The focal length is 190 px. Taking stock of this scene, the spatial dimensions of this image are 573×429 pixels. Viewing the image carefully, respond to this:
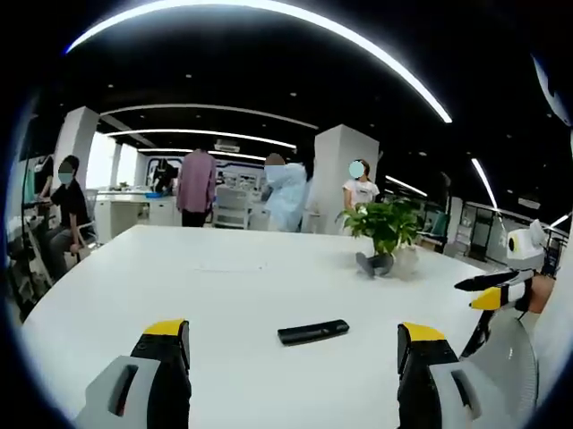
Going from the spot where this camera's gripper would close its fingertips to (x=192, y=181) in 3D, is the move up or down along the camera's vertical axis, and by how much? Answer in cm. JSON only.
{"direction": "up", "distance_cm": 55.0}

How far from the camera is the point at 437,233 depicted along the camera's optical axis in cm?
148.1

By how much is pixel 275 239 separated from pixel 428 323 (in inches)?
33.68

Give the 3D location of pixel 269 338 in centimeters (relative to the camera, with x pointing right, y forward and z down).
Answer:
(-5.0, 31.6, 20.6)

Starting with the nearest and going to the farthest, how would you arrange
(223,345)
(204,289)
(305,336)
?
(223,345) → (305,336) → (204,289)

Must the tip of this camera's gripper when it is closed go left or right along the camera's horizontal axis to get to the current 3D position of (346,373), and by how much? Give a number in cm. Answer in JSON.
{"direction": "right", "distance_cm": 8.6}

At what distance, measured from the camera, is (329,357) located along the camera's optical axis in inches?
11.00

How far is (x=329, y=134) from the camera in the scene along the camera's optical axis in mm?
3239

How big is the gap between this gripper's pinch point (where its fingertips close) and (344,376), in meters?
0.23

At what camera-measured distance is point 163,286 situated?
1.281ft

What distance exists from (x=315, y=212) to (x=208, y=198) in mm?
2019

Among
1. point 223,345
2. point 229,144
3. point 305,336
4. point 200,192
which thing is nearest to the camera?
point 223,345

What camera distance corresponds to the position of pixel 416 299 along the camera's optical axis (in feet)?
1.67

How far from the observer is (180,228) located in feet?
3.14

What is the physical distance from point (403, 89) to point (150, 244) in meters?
2.87

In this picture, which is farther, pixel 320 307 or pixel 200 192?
pixel 200 192

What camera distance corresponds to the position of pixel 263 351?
0.910 feet

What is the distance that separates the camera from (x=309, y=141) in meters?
4.00

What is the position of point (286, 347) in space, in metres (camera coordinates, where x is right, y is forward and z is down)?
(-0.019, 0.298, 0.213)

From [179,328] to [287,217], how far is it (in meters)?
1.73

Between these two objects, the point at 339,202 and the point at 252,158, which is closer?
the point at 339,202

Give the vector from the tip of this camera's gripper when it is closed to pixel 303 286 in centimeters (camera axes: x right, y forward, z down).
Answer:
(2.3, 43.1, 12.0)

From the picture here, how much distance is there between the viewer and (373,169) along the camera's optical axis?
10.799ft

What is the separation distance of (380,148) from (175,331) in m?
4.22

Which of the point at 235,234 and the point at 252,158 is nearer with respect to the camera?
the point at 235,234

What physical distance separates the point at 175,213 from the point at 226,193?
30.91 inches

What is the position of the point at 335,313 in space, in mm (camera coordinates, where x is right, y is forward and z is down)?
(96, 427, 204)
